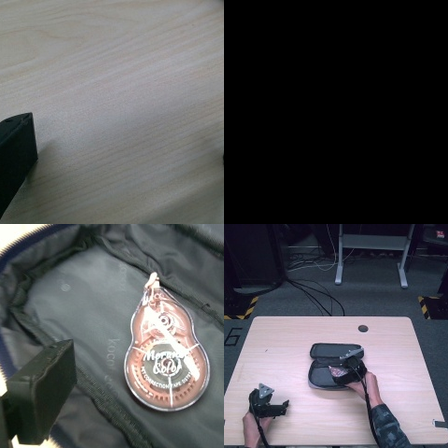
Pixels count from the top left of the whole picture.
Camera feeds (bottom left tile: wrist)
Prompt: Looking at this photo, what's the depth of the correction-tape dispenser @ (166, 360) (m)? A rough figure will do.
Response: 0.14 metres

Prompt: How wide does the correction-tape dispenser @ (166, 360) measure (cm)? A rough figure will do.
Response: 5 centimetres

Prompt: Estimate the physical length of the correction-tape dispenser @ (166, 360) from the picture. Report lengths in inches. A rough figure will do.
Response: 3 inches

